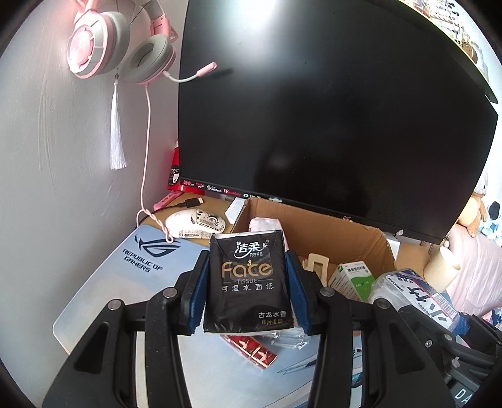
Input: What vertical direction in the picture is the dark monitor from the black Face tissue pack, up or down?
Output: up
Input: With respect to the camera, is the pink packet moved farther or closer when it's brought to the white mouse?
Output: farther
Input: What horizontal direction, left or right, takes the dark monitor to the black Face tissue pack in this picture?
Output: left
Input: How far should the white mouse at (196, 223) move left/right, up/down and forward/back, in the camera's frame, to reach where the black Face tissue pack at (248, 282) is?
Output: right: 94 millimeters, then down: 9 millimeters, then back: 241 millimeters
